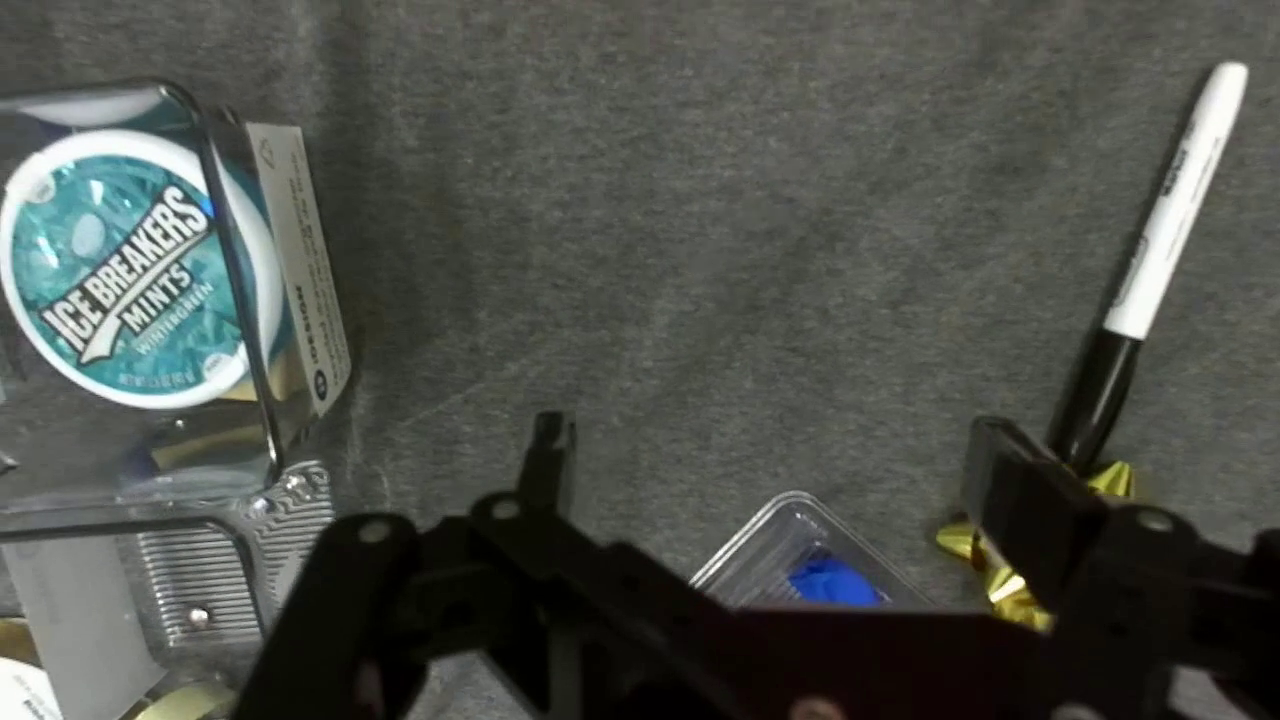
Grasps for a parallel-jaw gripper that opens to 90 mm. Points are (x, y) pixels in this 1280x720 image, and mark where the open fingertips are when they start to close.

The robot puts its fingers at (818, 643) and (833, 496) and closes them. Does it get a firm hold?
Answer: Yes

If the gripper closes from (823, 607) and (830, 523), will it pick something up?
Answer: Yes

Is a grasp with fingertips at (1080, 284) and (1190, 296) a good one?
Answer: Yes

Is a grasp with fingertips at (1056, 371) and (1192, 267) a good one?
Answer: No

